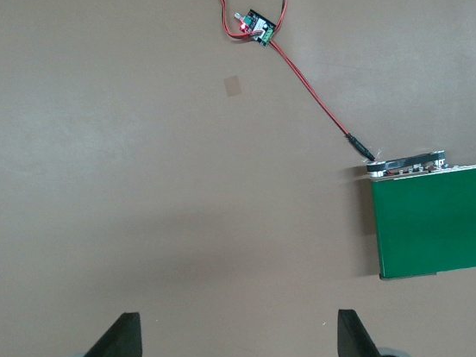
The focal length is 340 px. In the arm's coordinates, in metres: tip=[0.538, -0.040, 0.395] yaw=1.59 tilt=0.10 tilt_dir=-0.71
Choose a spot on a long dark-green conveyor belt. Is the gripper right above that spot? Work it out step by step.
Long dark-green conveyor belt: at (449, 216)
Spot straight below the gripper: (272, 190)
Error right in the picture ≈ 0.258 m
Error up in the picture ≈ -0.030 m
Picture right, in the arm's axes = (cos(yaw), sin(yaw)) = (cos(1.59), sin(1.59)) = (-0.019, 1.000)
Picture up, in the arm's axes = (-sin(yaw), cos(yaw)) = (-1.000, -0.019)
Move = error right · picture right + error up · picture up = 0.258 · (-0.019, 1.000) + (-0.030) · (-1.000, -0.019) = (0.025, 0.259) m
Target = tip + move = (0.538, -0.040) + (0.025, 0.259) = (0.563, 0.219) m
Length of the move = √(0.025² + 0.259²) = 0.260 m
Lined up (within 0.02 m)? 0.260 ≥ 0.02, so no
